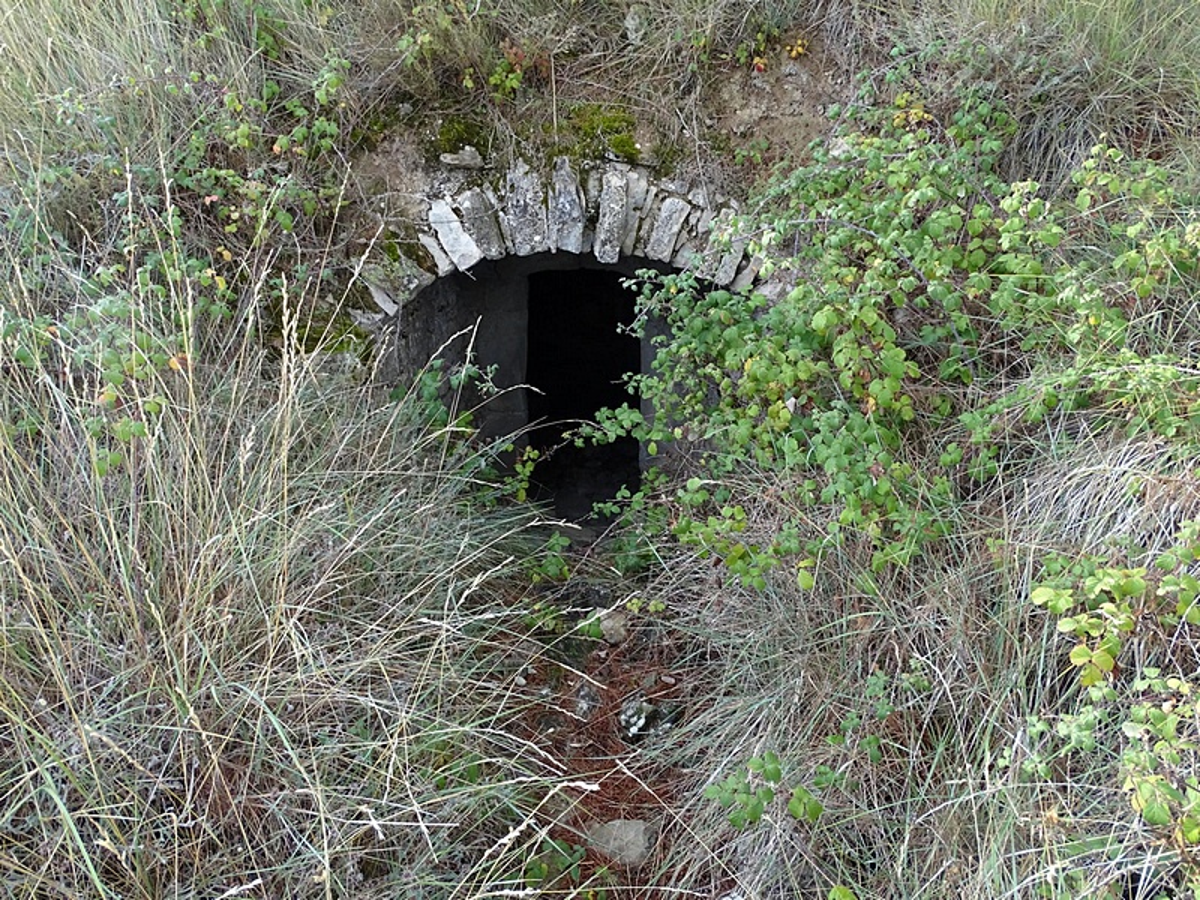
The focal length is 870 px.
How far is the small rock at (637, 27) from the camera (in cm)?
407.0
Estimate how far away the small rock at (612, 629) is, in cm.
383.2
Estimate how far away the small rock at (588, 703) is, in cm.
348.2
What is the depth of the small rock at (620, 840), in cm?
287.7
